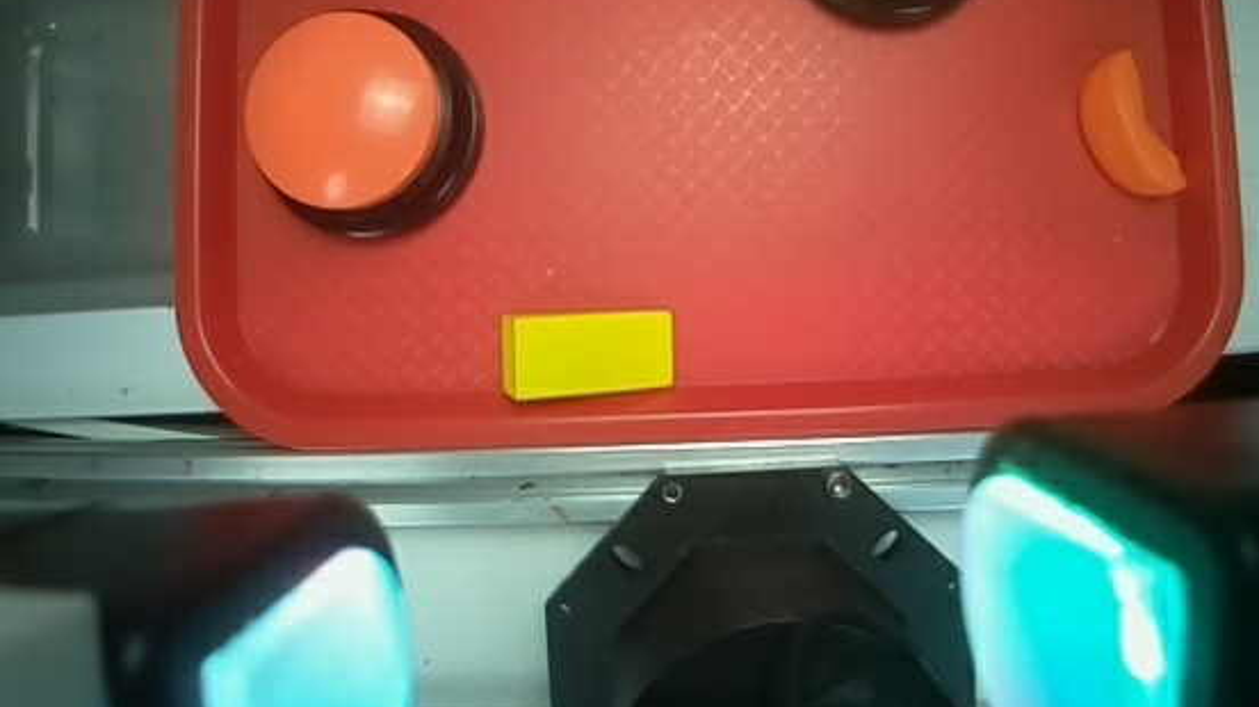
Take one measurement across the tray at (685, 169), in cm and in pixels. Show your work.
Actual size ≈ 40.2 cm
Edges: (179, 82), (1225, 82)
Apparent size = 1225 − 179 = 1046 px
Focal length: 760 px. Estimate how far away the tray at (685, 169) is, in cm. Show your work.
Depth = focal length × actual size ÷ apparent size = 760 × 40.2 ÷ 1046 = 29.2 cm
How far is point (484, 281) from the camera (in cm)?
28.6
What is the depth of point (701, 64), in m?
0.290
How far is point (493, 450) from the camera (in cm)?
28.2
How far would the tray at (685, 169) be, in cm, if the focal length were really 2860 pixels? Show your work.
Depth = focal length × actual size ÷ apparent size = 2860 × 40.2 ÷ 1046 = 109.9 cm
